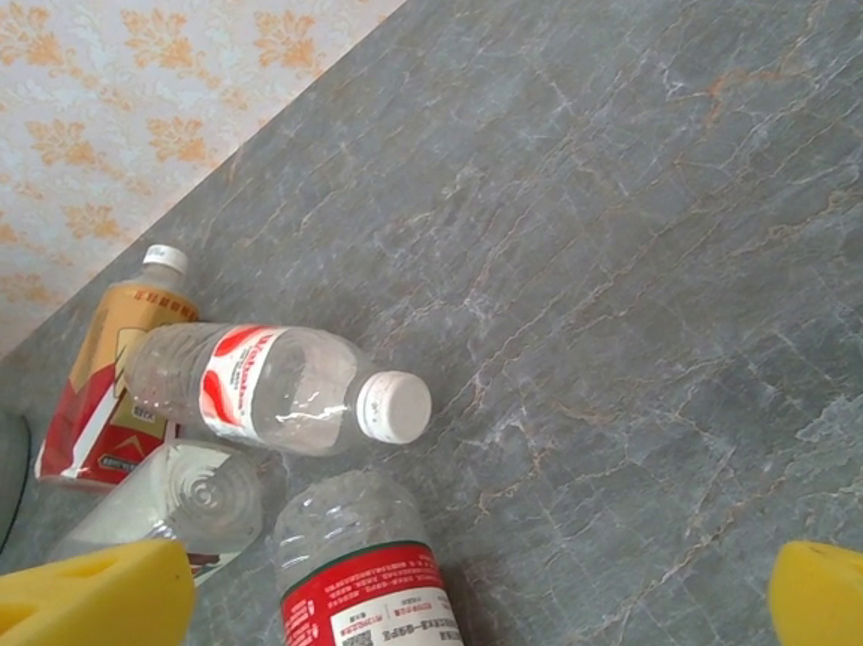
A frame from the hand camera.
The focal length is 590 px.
Query: left or right for the red-and-white label
Options: right | left
Result: left
Query: For the hand to aim right at the red-labelled bottle, up or down according to its camera?
Options: up | down
Result: down
Query: how far forward along the tool axis is the red-and-white label relative to the finger tips
Options: 42 cm | 18 cm | 28 cm
Result: 18 cm
Query: Forward gap along the gripper's pointing direction between gripper tips and the red-labelled bottle?
Options: 7 cm | 4 cm
Result: 7 cm
Query: Quick one: is the red-labelled bottle leftward of the tool tip?
Options: No | Yes
Result: Yes
